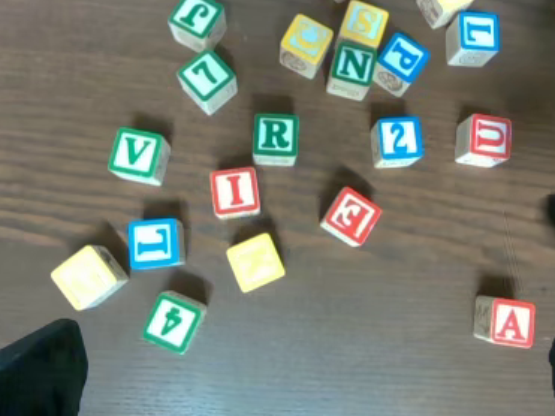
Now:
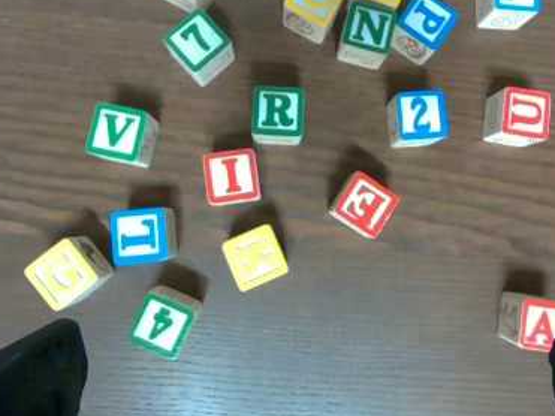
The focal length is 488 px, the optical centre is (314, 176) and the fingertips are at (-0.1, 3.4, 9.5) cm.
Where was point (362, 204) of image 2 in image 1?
[349, 215]
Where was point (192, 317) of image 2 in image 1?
[199, 316]
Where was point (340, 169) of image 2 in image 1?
[330, 187]
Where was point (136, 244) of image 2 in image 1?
[151, 250]
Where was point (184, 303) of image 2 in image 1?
[192, 303]
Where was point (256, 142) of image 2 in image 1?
[256, 163]
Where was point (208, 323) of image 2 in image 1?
[212, 326]
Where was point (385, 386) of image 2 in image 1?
[372, 383]
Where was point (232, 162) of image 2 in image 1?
[235, 179]
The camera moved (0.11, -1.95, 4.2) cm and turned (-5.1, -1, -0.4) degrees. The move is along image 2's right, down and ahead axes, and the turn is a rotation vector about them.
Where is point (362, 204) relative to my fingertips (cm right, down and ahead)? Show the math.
In image 1: (349, 215)
Lens distortion: small
Without the rotation = (349, 215) rotated by (5.1, 1, 0.4) degrees = (357, 172)
Parallax in y = 172 - 204 = -32 px
Pixels from centre = 172 - 176 = -4 px
Depth = (focal length · move down - pixels from centre · move ahead) / parallax = (488 · (-1.95) - (-4) · 4.2) / (-32) = (-951.6 - (-16.8)) / (-32) = -934.8 / (-32) = 29.2 cm
Right of the camera = (x - centre x) · depth / focal length = (362 - 314) · 29.2 / 488 = 2.9 cm
Down from the camera = (y - centre y) · depth / focal length = (204 - 176) · 29.2 / 488 = 1.7 cm
From the fingertips = (right, down, depth) - fingertips = (2.9, 1.7, 29.2) - (-0.1, 3.4, 9.5) = (3.0, -1.7, 19.7) cm
Would closing now pinch that exact spot? no
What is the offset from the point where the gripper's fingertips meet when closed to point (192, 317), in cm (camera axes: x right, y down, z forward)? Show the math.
In image 1: (199, 316)
Lens distortion: small
Without the rotation = (199, 316) rotated by (5.1, 1, 0.4) degrees = (209, 269)
Parallax in y = 269 - 317 = -48 px
Pixels from centre = 269 - 176 = 93 px
Depth = (focal length · move down - pixels from centre · move ahead) / parallax = (488 · (-1.95) - 93 · 4.2) / (-48) = (-951.6 - 390.6) / (-48) = -1342.2 / (-48) = 28.0 cm
Right of the camera = (x - centre x) · depth / focal length = (192 - 314) · 28.0 / 488 = -7.0 cm
Down from the camera = (y - centre y) · depth / focal length = (317 - 176) · 28.0 / 488 = 8.1 cm
From the fingertips = (right, down, depth) - fingertips = (-7.0, 8.1, 28.0) - (-0.1, 3.4, 9.5) = (-6.9, 4.7, 18.5) cm
Would closing now pinch that exact spot? no
